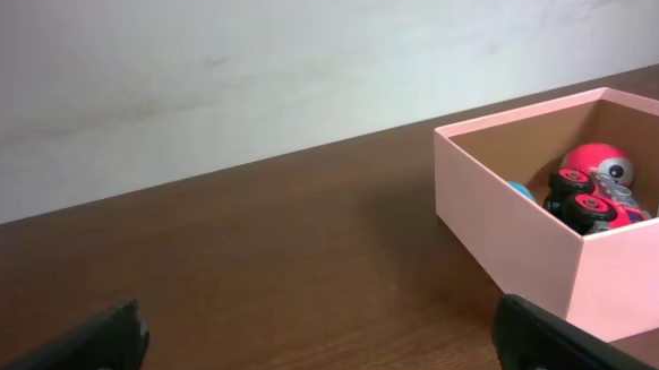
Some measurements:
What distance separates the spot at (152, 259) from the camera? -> 42.9 cm
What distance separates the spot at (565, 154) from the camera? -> 40.2 cm
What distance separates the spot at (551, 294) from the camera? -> 24.0 cm
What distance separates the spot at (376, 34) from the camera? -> 57.5 cm
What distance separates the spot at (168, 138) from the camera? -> 58.3 cm
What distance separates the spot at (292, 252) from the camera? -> 39.7 cm
